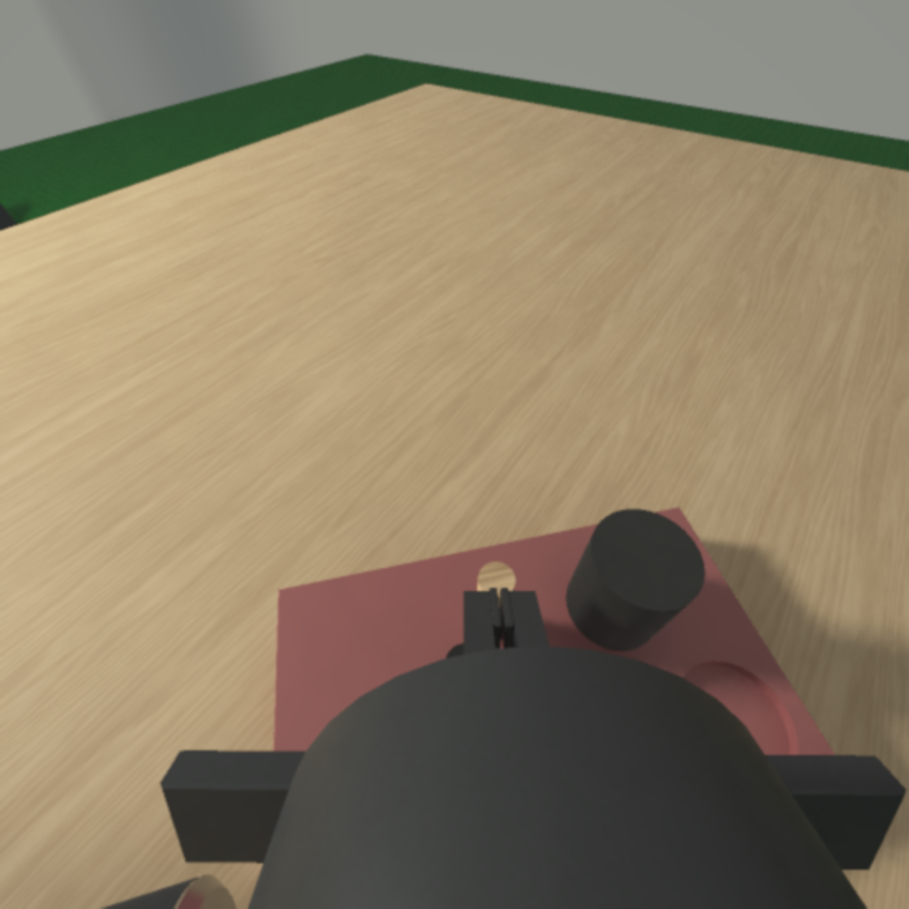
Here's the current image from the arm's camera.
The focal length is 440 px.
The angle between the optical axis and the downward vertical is 39°.
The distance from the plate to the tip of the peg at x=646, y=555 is 47 mm.
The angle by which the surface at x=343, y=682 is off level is 0°.
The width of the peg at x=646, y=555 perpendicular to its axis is 39 mm.
